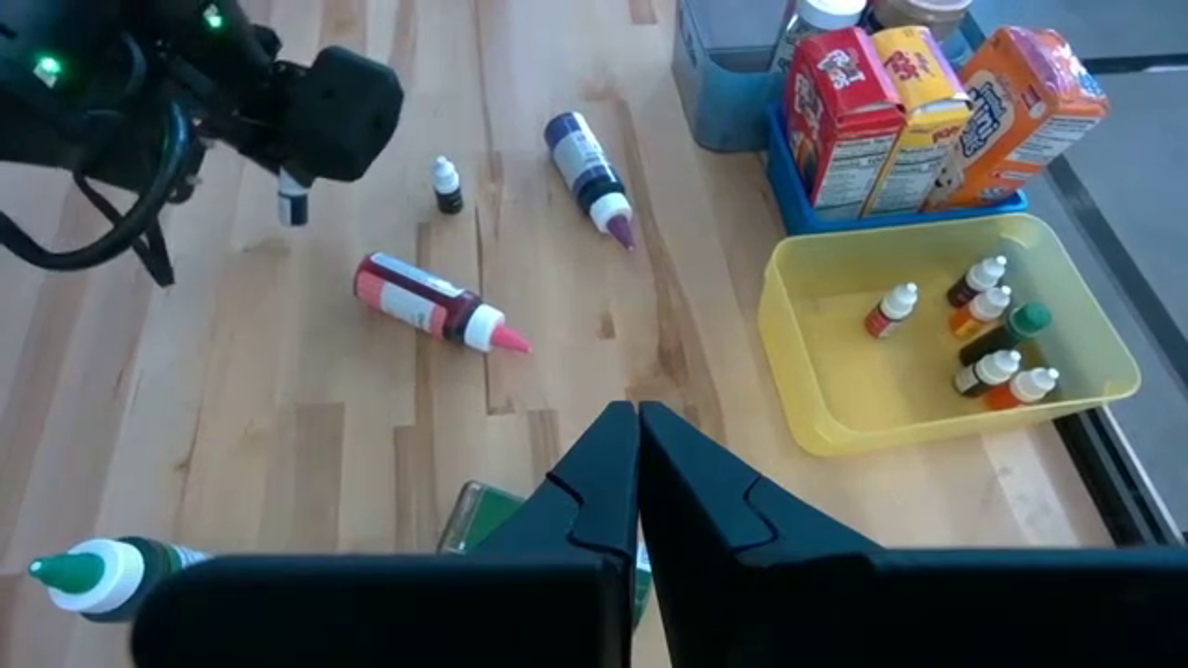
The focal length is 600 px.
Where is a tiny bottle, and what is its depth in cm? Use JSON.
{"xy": [888, 314], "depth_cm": 38.4}
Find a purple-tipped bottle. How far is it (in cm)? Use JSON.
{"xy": [580, 156], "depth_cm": 43.2}
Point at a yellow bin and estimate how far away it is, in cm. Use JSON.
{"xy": [867, 398], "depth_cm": 38.7}
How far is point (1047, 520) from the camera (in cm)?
35.4
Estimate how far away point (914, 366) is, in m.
0.40
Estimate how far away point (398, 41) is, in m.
0.53
